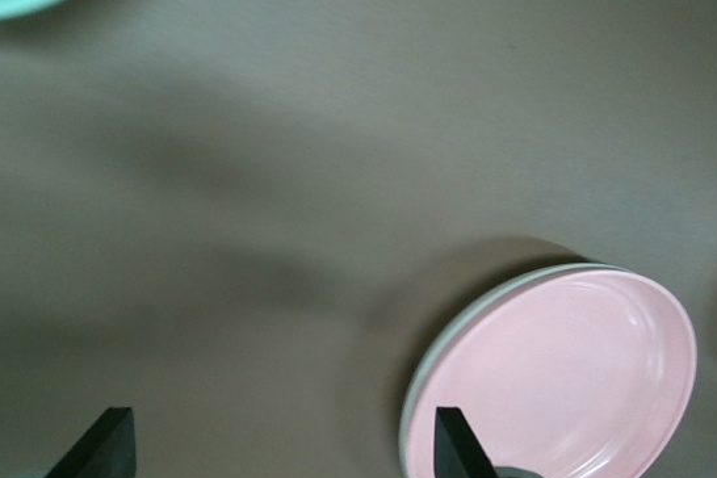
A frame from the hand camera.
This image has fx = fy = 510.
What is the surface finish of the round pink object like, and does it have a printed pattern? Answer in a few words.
Smooth and shiny, no printed pattern
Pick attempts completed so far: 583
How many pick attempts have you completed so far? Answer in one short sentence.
I have completed 583 pick attempts so far.
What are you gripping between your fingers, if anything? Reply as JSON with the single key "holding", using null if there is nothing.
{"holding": null}
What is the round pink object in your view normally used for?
It is normally used for serving or holding food.
How far apart are the jaw tips and the spot seen at (409, 424)? Use a full sentence.
The distance separating the spot seen at (409, 424) from the fingertips is 15.5 centimetres.
